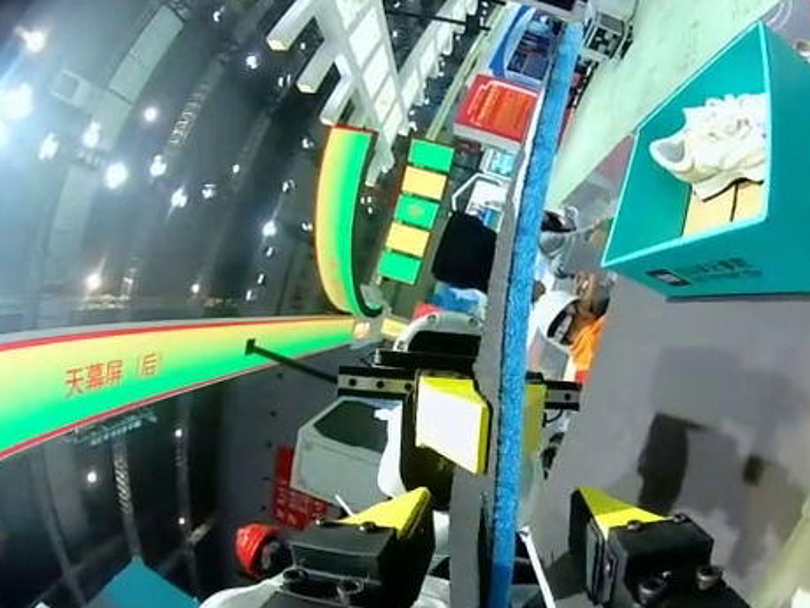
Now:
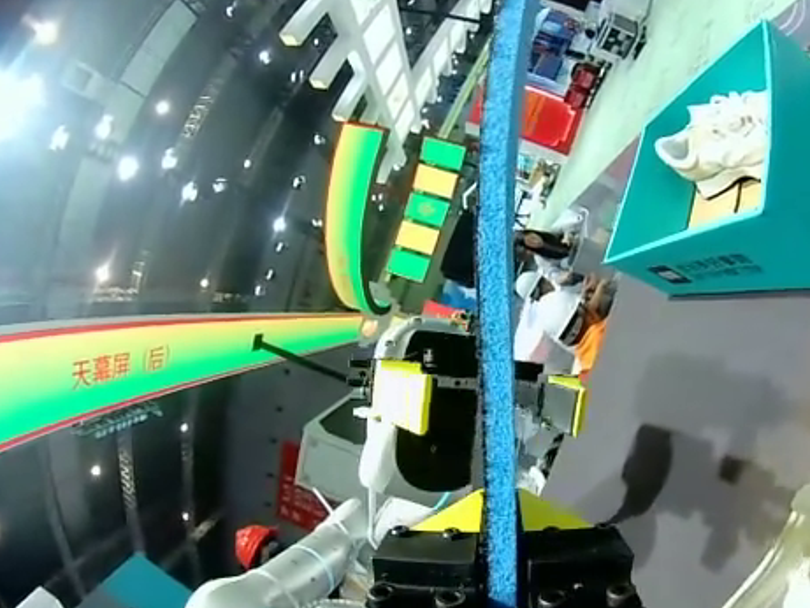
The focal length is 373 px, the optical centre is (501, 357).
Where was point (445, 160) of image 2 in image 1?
[433, 162]
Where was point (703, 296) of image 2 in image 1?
[702, 298]
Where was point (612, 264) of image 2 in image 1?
[609, 267]
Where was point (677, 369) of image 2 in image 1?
[677, 371]
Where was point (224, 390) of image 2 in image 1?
[217, 396]
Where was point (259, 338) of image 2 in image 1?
[251, 342]
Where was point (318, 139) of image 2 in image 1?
[306, 143]
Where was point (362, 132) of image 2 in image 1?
[350, 136]
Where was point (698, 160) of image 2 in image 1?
[694, 163]
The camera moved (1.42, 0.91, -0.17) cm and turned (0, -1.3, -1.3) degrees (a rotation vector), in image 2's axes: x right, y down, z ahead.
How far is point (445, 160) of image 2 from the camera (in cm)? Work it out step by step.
Same point in image 1: (433, 162)
Lens distortion: too large to triangulate
Depth by eye ≈ 724.0 cm
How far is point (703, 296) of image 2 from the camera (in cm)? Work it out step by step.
Same point in image 1: (702, 298)
Lens distortion: too large to triangulate
Depth by eye ≈ 50.1 cm
